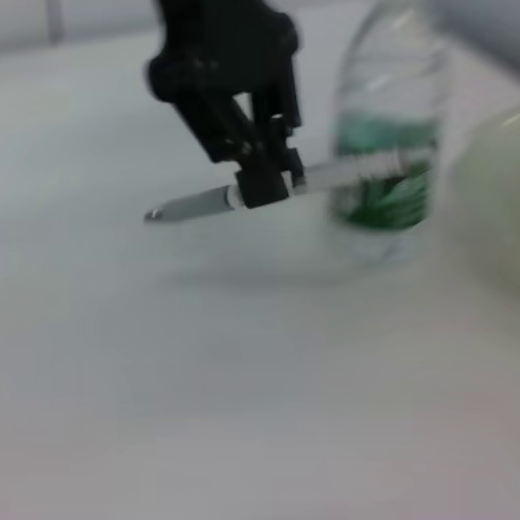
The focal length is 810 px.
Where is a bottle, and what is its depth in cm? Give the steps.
Pixel: (392, 98)
Endpoints: (339, 99), (443, 110)
Size in the image = sqrt((443 - 339)^2 + (110 - 99)^2) = 105 px
Actual size ≈ 5.7 cm
Distance from the camera = focal length * actual size / size in the image = 810 * 5.7 / 105 = 44.0 cm
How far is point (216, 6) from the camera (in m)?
0.370
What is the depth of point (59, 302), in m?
0.494
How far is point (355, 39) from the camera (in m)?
0.455
